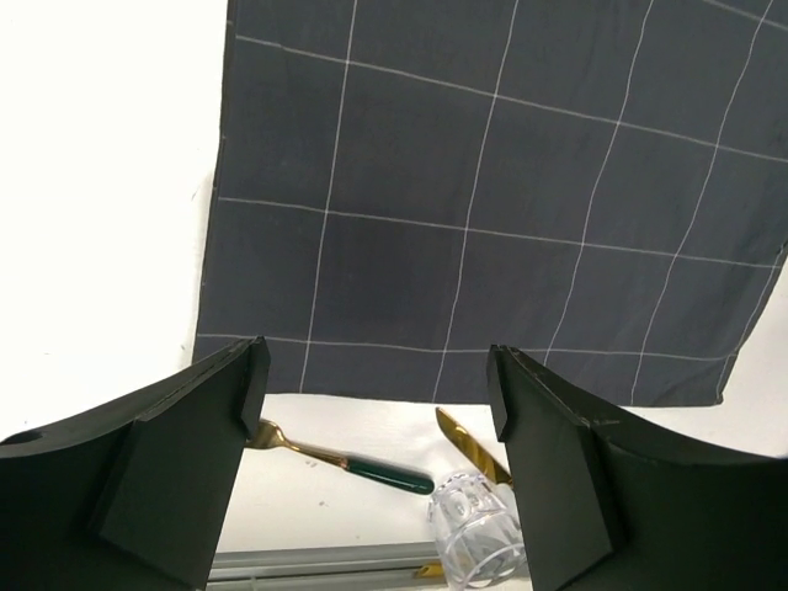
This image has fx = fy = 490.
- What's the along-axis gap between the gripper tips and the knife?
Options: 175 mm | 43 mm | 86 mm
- 86 mm
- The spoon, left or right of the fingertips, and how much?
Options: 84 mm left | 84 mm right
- 84 mm left
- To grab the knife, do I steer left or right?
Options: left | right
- right
